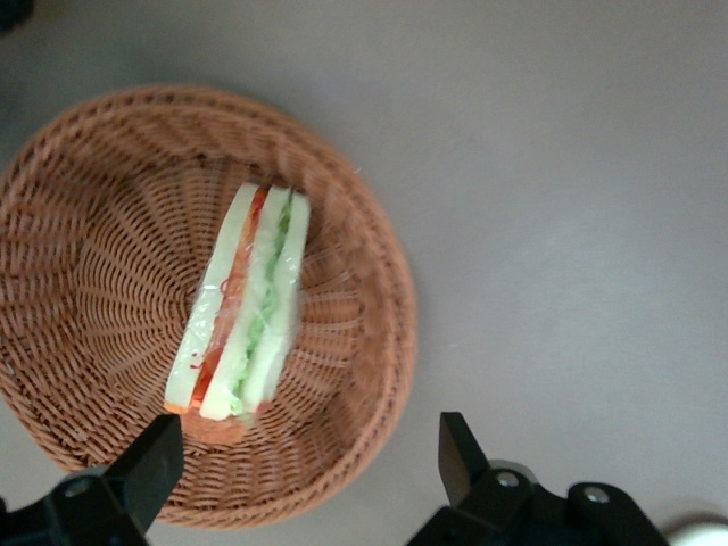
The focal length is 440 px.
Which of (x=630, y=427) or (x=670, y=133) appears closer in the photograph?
(x=670, y=133)

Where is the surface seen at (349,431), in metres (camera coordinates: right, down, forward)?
(-0.012, 0.104, 0.300)

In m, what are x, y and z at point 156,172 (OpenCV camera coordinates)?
(-0.144, -0.073, 0.301)

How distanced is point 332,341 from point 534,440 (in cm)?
16.9

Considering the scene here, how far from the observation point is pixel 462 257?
0.311 m

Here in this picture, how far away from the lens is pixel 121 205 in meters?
0.308

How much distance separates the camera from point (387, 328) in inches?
11.14

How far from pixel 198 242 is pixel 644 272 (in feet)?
1.019

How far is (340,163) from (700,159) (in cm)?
23.2

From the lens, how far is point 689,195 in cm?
28.8

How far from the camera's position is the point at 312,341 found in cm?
31.4

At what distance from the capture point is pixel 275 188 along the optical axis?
10.81 inches

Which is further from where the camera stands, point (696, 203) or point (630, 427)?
point (630, 427)

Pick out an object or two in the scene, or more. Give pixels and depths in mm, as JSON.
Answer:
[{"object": "round reddish-brown basket", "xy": [80, 159], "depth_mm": 275}, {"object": "sandwich", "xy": [241, 307], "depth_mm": 254}]

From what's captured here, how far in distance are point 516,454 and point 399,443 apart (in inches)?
3.51

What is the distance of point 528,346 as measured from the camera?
31.8 cm

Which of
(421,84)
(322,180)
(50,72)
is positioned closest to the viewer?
(322,180)

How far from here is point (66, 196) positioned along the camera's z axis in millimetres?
289
